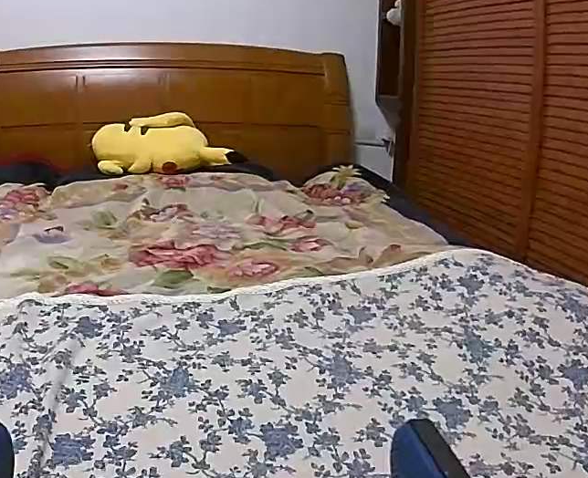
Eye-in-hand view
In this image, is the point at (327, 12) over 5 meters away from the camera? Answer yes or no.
no
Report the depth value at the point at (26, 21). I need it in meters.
approximately 1.733 meters
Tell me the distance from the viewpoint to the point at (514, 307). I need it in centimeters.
approximately 86.7 centimeters
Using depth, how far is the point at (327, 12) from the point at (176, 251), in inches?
approximately 51.5 inches
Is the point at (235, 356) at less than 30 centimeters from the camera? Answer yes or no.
no
